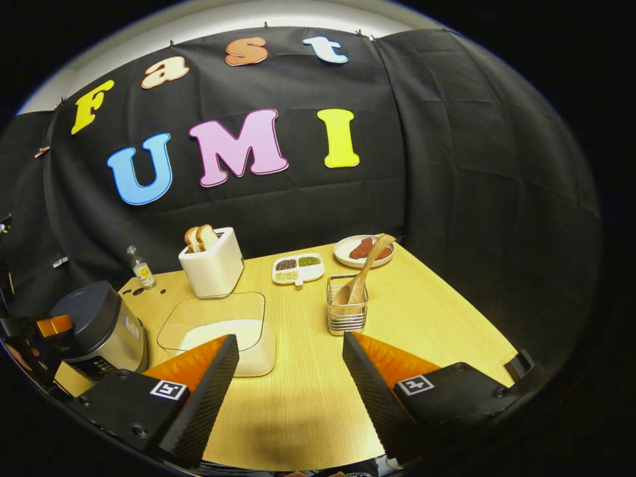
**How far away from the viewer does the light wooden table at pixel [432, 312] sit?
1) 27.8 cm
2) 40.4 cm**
2

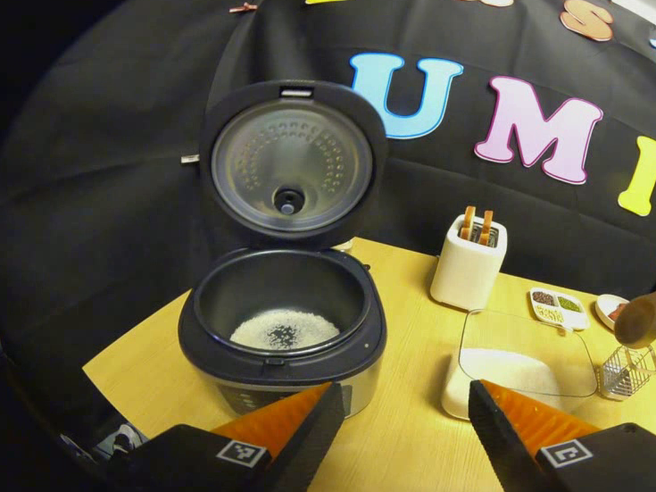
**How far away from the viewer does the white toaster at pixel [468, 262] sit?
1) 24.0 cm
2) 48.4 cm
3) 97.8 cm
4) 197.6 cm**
2

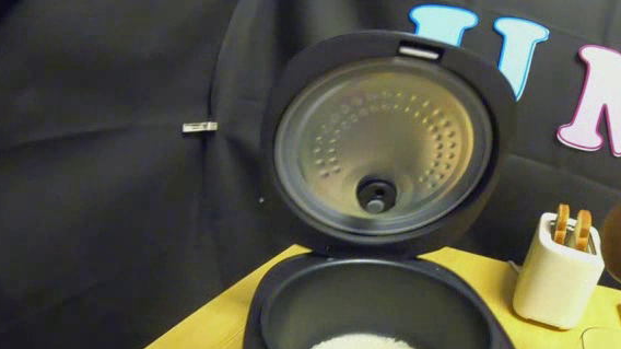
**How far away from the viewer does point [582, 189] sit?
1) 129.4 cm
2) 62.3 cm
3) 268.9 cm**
2

